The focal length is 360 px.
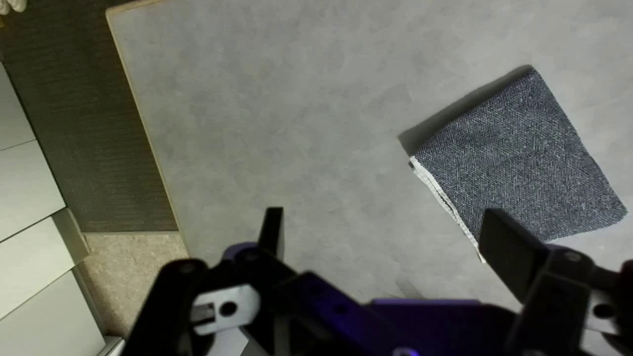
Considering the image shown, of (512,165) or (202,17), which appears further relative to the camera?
(202,17)

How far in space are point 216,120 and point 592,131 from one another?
0.608 metres

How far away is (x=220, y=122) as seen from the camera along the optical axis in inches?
26.41

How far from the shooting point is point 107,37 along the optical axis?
1.439 m

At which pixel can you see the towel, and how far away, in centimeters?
(524, 163), 54.1 centimeters

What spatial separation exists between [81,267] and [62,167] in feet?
2.001

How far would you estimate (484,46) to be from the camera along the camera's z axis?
0.522 meters

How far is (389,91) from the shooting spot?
1.891ft

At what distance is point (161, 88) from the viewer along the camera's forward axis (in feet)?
2.204

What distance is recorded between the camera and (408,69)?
1.829 feet

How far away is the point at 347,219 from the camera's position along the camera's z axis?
0.691 meters

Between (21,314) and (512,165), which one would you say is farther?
(21,314)

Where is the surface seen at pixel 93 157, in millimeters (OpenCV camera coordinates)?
(-1052, -104, 1701)

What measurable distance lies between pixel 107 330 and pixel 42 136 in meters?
1.221

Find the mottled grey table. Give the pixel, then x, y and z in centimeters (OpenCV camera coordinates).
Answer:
(297, 123), at (-3.6, -9.9, 63.7)

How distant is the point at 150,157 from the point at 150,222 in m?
0.351

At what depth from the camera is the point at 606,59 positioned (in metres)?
0.495

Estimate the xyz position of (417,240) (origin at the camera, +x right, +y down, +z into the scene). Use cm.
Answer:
(18.5, 11.2, 67.2)

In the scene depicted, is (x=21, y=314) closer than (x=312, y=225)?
No
